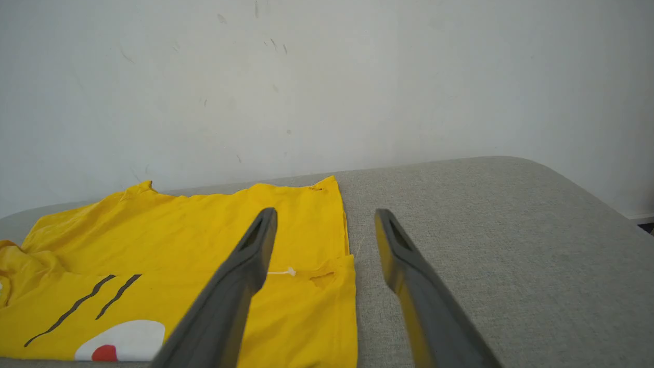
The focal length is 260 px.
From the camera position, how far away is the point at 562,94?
0.443 metres

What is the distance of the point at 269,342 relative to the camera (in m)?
0.188

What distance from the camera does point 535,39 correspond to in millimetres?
405

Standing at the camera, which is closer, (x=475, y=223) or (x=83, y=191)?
(x=475, y=223)

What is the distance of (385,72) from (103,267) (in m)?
0.488

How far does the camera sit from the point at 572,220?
0.877 ft

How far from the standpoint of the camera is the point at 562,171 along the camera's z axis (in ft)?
1.699

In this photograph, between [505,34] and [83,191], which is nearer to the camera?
[505,34]

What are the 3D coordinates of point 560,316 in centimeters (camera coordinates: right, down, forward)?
(17.5, 10.0, 18.4)

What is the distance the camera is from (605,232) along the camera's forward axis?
0.249m

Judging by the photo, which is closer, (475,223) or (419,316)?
(419,316)

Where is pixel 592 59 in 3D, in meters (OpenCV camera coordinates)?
(0.453, -0.212, 0.410)

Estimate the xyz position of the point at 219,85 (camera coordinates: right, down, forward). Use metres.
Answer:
(-0.204, -0.186, 0.480)

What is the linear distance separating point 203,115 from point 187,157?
0.113 metres

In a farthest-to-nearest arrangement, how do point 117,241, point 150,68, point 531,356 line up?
point 150,68
point 117,241
point 531,356

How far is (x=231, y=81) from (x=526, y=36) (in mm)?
513

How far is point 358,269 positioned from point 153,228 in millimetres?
272

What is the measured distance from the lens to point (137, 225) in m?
0.343

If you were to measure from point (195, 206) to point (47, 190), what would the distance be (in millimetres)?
604

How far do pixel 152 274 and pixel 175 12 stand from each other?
0.424m

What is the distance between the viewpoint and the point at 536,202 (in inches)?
11.87

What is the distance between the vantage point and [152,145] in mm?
555

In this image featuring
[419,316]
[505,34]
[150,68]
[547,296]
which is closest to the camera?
[419,316]
